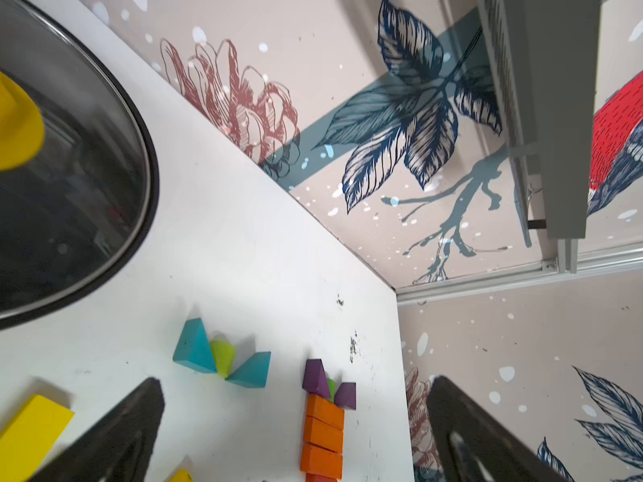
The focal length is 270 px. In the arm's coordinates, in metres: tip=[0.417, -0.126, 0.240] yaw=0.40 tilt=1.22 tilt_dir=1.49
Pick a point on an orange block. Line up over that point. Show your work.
Orange block: at (321, 409)
Going straight down, the gripper lands at: (74, 394)
Error right in the picture ≈ 0.327 m
Error up in the picture ≈ -0.015 m
Picture right, in the arm's axes = (cos(yaw), sin(yaw)) = (cos(0.40), sin(0.40)) = (0.921, 0.389)
Picture up, in the arm's axes = (-sin(yaw), cos(yaw)) = (-0.389, 0.921)
Move = error right × picture right + error up × picture up = 0.327 × (0.921, 0.389) + (-0.015) × (-0.389, 0.921) = (0.307, 0.113) m
Goal = tip + move = (0.417, -0.126) + (0.307, 0.113) = (0.724, -0.013) m
Length of the move = √(0.307² + 0.113²) = 0.327 m
Lined up already (within 0.02 m)? 0.327 ≥ 0.02, so no
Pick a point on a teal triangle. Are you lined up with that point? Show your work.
Teal triangle: at (193, 355)
Going straight down, the gripper lands at: (74, 394)
Error right in the picture ≈ 0.079 m
Error up in the picture ≈ 0.033 m
Picture right, in the arm's axes = (cos(yaw), sin(yaw)) = (cos(0.40), sin(0.40)) = (0.921, 0.389)
Picture up, in the arm's axes = (-sin(yaw), cos(yaw)) = (-0.389, 0.921)
Move = error right × picture right + error up × picture up = 0.079 × (0.921, 0.389) + 0.033 × (-0.389, 0.921) = (0.060, 0.061) m
Goal = tip + move = (0.417, -0.126) + (0.060, 0.061) = (0.477, -0.065) m
Length of the move = √(0.060² + 0.061²) = 0.086 m
Lined up (within 0.02 m)? 0.086 ≥ 0.02, so no
